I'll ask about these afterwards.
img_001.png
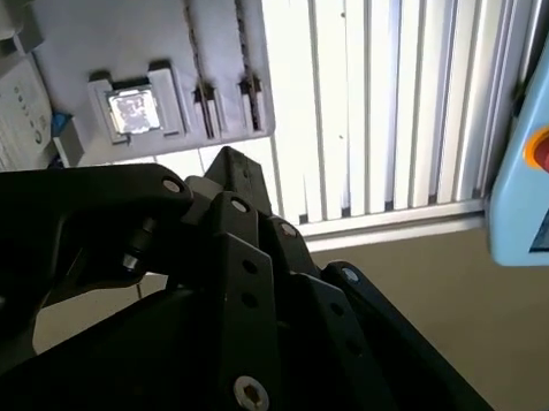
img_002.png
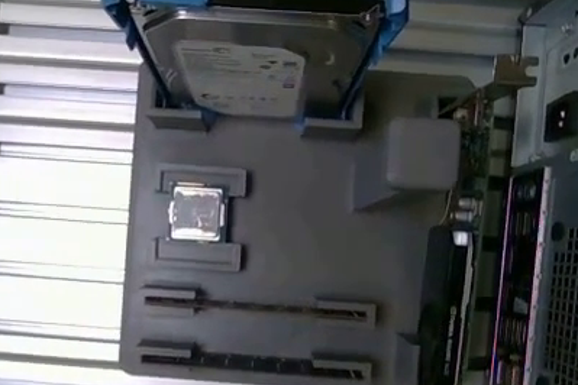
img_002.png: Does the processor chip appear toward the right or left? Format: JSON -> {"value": "left"}
